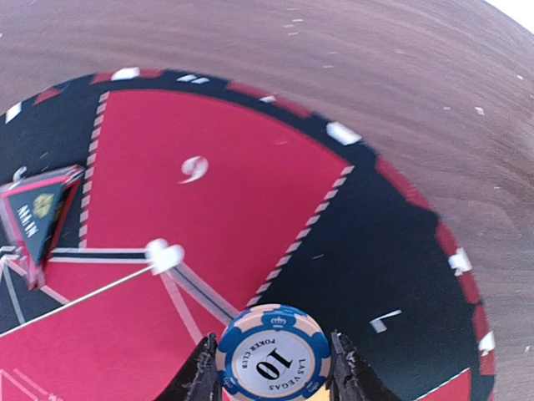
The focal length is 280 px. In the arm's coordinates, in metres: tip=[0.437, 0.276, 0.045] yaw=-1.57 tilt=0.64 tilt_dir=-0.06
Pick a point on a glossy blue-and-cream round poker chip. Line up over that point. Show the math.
Glossy blue-and-cream round poker chip: at (273, 351)
Going straight down, the gripper lands at: (275, 349)
Gap right in the picture ≈ -0.001 m
Gap up in the picture ≈ 0.003 m
Picture right, in the arm's axes = (cos(yaw), sin(yaw)) = (cos(-1.57), sin(-1.57)) = (0.001, -1.000)
Picture up, in the arm's axes = (-sin(yaw), cos(yaw)) = (1.000, 0.001)
Move = gap right * picture right + gap up * picture up = -0.001 * (0.001, -1.000) + 0.003 * (1.000, 0.001) = (0.003, 0.001) m
Target = tip + move = (0.437, 0.276) + (0.003, 0.001) = (0.440, 0.277) m
Distance to move = sqrt(0.003^2 + 0.001^2) = 0.003 m
Lined up already (within 0.02 m)? 0.003 < 0.02, so yes
